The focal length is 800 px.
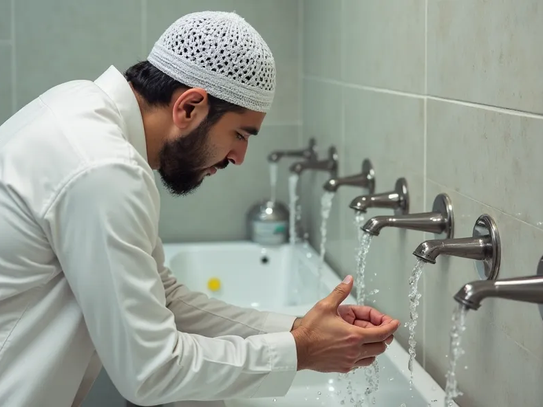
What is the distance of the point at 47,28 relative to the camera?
265 cm

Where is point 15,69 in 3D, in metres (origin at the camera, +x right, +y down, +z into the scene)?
(-0.86, -0.45, 2.65)

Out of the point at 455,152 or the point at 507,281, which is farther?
the point at 455,152

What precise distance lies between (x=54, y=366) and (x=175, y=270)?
51.5 inches

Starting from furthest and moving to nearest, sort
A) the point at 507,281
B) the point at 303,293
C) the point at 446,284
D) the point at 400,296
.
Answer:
the point at 303,293 > the point at 400,296 > the point at 446,284 > the point at 507,281

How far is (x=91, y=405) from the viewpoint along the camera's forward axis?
231 centimetres

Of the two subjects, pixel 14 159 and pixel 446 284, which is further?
pixel 446 284

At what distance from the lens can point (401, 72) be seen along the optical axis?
5.44ft

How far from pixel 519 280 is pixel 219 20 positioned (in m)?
0.65

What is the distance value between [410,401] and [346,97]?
931 mm

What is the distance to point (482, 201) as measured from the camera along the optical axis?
1260mm

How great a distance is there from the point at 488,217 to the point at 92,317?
0.62 metres

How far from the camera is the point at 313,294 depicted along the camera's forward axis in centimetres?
225

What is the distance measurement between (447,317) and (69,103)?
75 centimetres

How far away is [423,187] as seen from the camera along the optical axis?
60.5 inches

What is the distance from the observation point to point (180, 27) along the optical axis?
4.40 feet

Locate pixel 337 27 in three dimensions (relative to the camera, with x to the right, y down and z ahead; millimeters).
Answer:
(185, -492, 2232)

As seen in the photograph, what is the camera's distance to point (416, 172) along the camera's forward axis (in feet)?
5.18

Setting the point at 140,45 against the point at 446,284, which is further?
the point at 140,45

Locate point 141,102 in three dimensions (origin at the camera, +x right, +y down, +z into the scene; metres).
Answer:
(-0.23, -0.18, 1.38)

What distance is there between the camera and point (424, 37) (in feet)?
4.99

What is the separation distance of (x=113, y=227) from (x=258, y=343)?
1.05ft

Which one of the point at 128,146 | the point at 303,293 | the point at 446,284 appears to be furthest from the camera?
the point at 303,293
